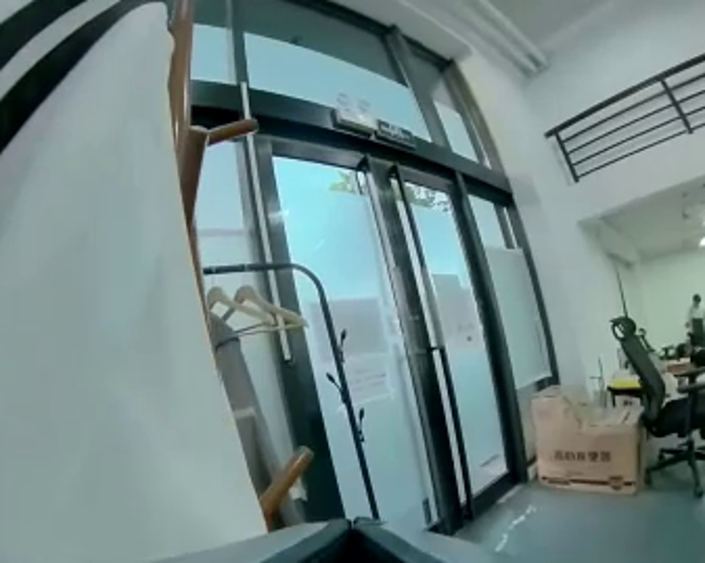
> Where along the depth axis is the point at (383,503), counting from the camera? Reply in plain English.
The camera is 1.34 m from the point at (383,503).
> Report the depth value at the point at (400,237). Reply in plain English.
The depth is 1.94 m.
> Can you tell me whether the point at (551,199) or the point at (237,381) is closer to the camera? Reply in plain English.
the point at (237,381)
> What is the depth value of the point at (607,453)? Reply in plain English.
About 1.48 m.
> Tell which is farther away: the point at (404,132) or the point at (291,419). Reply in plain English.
It would be the point at (404,132).
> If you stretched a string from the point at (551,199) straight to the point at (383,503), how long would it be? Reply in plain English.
Close to 3.33 m.
